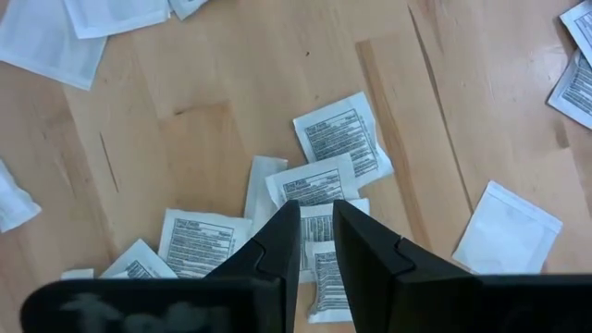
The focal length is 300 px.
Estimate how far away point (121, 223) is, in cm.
17.6
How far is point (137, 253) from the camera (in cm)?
17.3
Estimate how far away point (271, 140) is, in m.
0.186
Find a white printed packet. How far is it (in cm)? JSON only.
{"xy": [336, 129], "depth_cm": 19.0}
